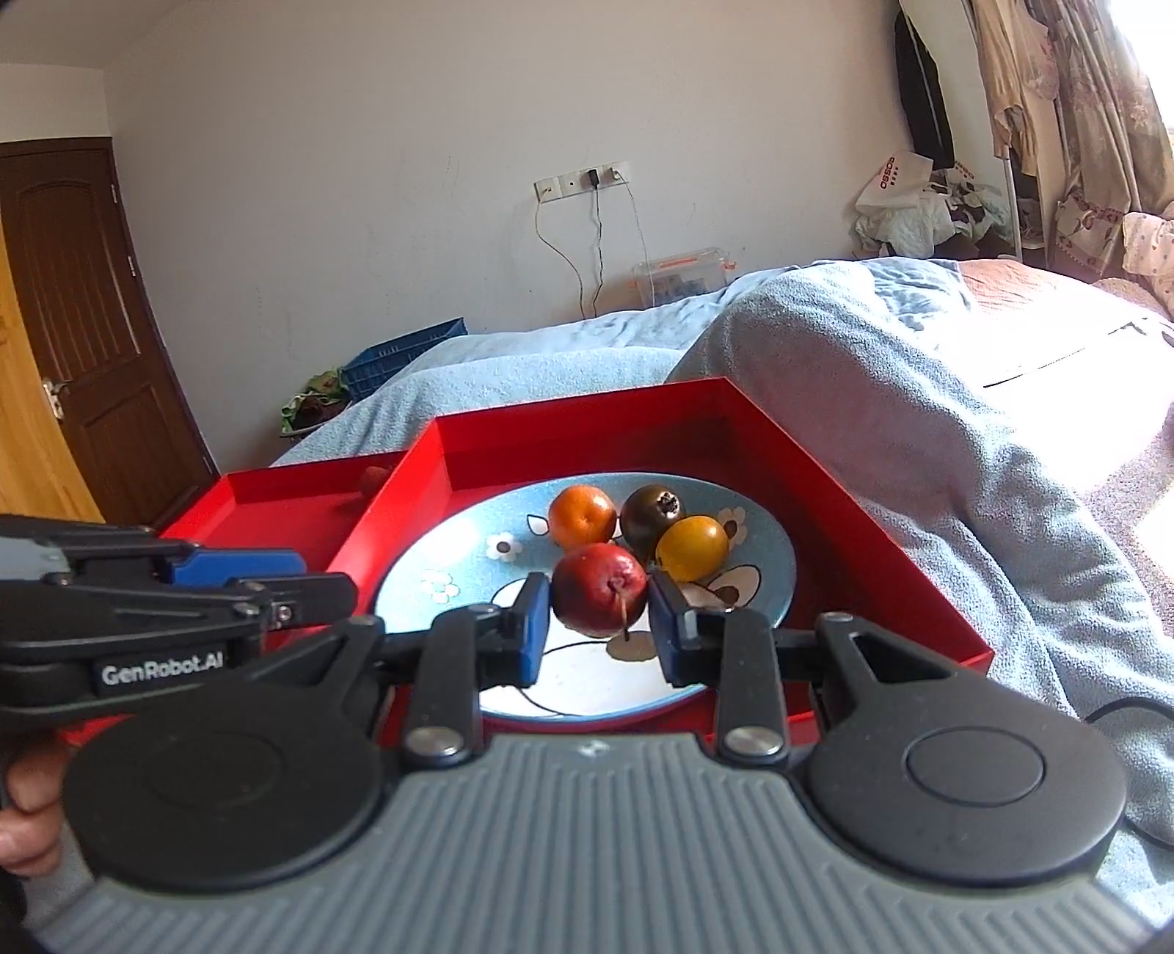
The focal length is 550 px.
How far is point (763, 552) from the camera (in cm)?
26.1
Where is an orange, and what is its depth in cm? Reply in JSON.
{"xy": [580, 518], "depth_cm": 30.5}
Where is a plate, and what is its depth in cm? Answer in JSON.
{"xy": [475, 558], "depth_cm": 31.6}
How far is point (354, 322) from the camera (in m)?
2.038
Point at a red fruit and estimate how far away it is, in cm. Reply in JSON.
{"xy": [596, 584], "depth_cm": 13.3}
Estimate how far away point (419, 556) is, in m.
0.292
